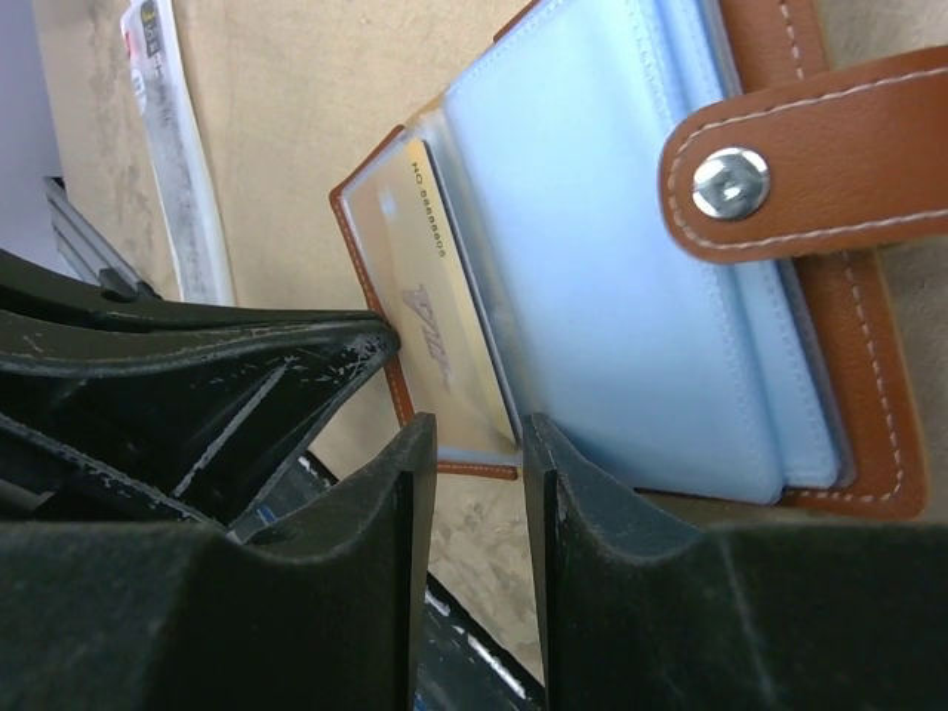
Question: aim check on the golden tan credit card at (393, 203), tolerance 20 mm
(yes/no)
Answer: No.

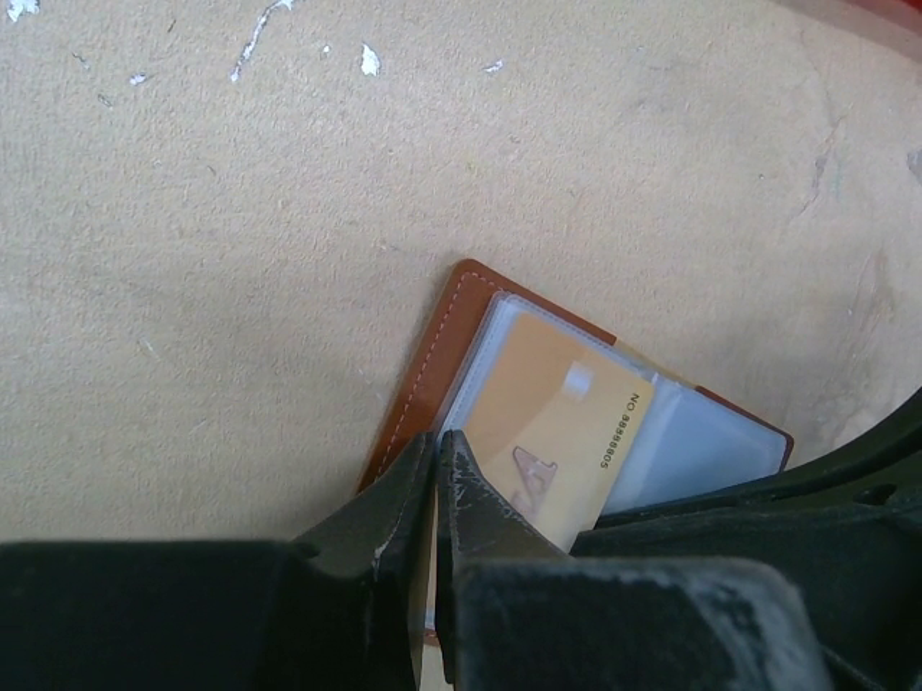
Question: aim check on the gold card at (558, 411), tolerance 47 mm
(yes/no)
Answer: Yes.

